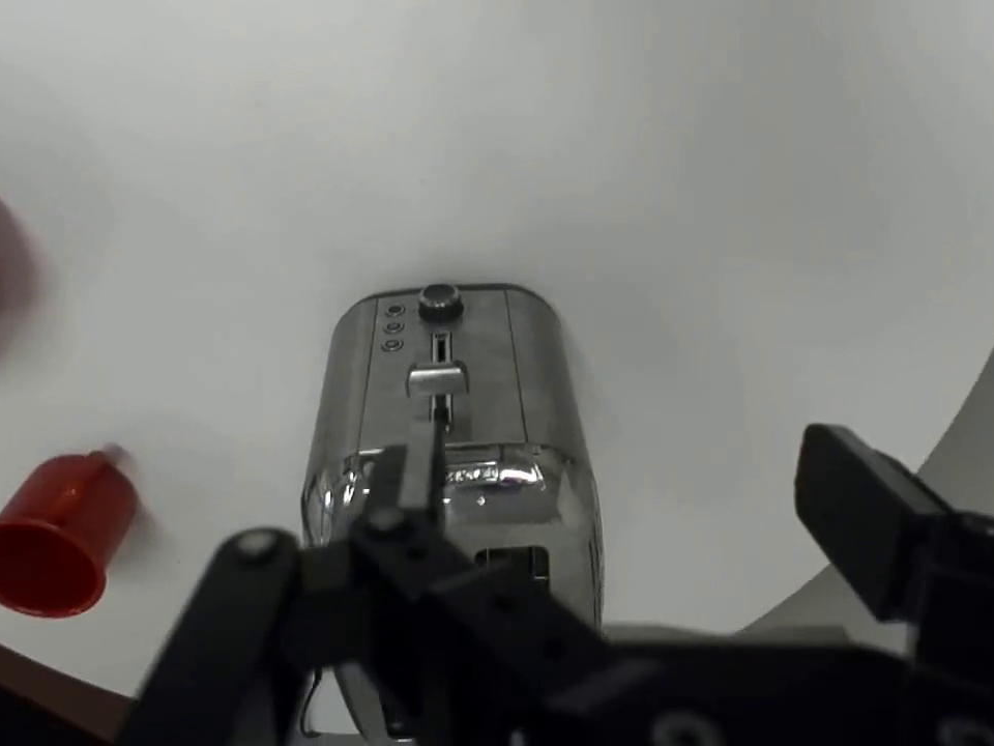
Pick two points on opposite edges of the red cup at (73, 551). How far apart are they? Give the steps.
Actual size: about 8.6 cm
Endpoints: (15, 494), (105, 583)
Size in pixels = sqrt((105 - 15)^2 + (583 - 494)^2) = 127 px
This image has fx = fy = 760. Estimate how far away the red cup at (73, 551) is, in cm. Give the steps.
Depth = focal length * actual size / size in pixels = 760 * 8.6 / 127 = 51.5 cm
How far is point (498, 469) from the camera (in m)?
0.333
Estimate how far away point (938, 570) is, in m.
0.103
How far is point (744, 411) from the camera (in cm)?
55.1
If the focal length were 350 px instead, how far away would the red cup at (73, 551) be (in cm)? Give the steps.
Depth = focal length * actual size / size in pixels = 350 * 8.6 / 127 = 23.7 cm
